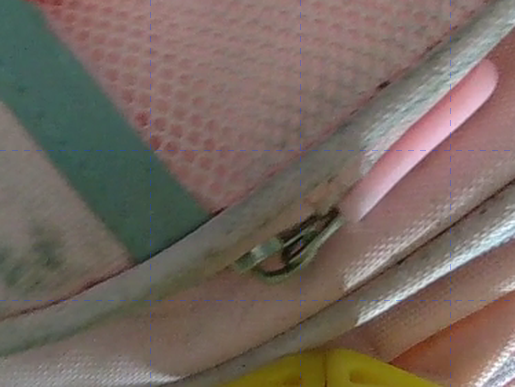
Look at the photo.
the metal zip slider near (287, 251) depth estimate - 7.8 cm.
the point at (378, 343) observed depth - 9.3 cm.
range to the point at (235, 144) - 7.7 cm.
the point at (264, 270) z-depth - 8.0 cm.
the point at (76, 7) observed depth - 7.8 cm.
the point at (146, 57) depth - 7.8 cm.
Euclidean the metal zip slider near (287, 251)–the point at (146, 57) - 3.4 cm.
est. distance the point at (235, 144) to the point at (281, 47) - 1.5 cm.
